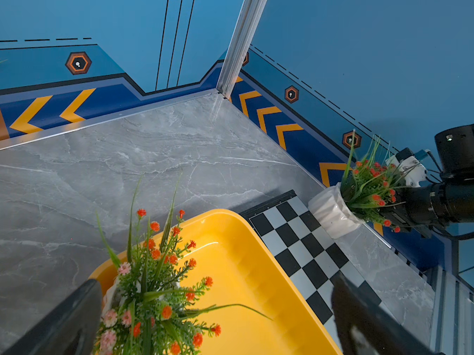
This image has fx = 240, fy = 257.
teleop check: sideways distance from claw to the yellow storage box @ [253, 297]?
6cm to the right.
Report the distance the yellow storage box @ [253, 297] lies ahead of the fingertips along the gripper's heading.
18cm.
